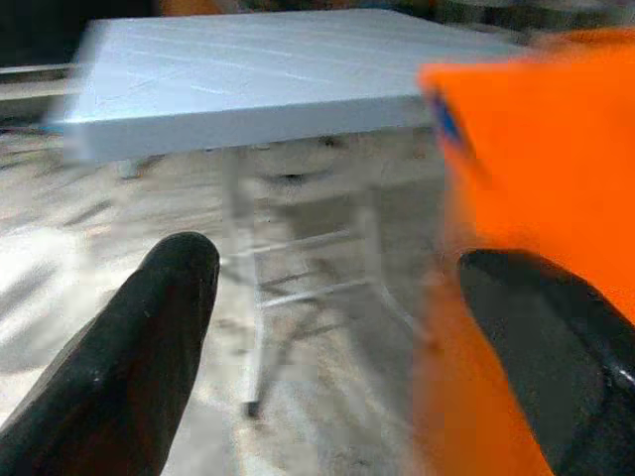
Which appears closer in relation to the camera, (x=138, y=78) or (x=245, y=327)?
(x=138, y=78)

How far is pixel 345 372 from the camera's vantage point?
3.149ft

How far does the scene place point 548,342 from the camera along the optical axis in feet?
0.229

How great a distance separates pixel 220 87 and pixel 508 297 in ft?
1.545

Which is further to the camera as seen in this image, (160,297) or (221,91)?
(221,91)

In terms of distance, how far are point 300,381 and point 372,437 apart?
0.667 feet

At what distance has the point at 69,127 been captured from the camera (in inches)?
14.91

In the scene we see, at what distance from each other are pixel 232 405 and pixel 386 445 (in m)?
0.345

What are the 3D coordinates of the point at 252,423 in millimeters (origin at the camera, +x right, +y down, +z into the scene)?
(-145, 403, 864)

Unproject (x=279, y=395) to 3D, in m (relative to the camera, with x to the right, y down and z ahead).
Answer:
(-0.092, 0.360, 0.913)

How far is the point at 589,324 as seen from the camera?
6.4 cm

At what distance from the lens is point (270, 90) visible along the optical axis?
476mm

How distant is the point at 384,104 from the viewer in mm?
482

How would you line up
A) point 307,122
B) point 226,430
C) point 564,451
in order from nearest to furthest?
1. point 564,451
2. point 307,122
3. point 226,430

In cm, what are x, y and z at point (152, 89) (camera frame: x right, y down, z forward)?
(-19.5, -17.3, 46.5)

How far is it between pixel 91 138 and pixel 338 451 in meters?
0.745

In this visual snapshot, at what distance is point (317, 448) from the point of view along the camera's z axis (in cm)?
83.0

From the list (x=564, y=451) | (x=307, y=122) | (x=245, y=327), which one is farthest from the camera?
(x=245, y=327)

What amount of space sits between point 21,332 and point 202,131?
0.952 meters

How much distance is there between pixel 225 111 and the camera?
421 millimetres

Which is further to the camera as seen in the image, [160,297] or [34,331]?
[34,331]

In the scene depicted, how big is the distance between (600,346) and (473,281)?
3.6 cm

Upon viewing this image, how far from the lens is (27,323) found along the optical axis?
3.438 feet
